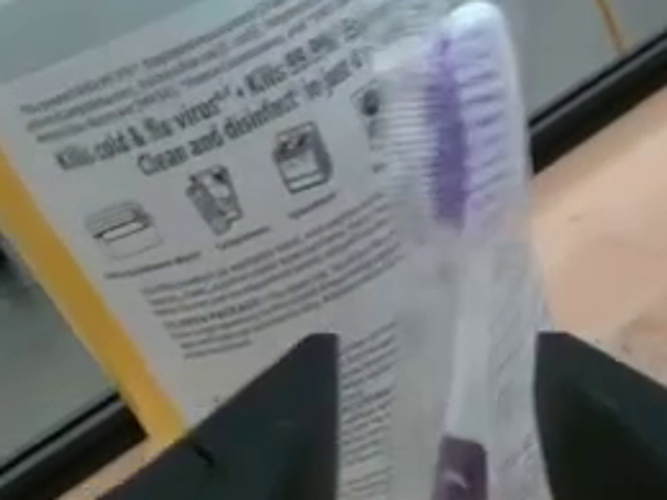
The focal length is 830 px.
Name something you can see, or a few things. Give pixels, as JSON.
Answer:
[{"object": "clear wrapper", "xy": [452, 183]}]

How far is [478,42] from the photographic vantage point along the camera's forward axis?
0.141 metres

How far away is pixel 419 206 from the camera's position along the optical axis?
148 mm

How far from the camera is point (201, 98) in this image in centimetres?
13.0

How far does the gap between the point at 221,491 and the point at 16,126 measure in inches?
3.54

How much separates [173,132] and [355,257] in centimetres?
3.9

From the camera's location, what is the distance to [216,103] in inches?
5.13

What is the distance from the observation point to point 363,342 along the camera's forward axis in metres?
0.157

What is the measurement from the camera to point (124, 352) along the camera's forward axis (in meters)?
0.165

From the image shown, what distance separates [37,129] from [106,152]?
0.012m

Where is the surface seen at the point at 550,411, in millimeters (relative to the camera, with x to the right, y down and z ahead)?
(26, 19, 98)

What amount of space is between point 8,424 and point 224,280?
2090mm

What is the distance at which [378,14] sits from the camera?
0.139 metres

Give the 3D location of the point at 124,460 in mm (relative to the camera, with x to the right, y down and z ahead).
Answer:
(-86, 86, 348)

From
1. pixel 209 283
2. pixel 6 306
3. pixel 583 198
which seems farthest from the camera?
pixel 6 306

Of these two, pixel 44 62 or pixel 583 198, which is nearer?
pixel 44 62

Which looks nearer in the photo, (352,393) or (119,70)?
(119,70)

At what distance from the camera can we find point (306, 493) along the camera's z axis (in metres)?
0.080
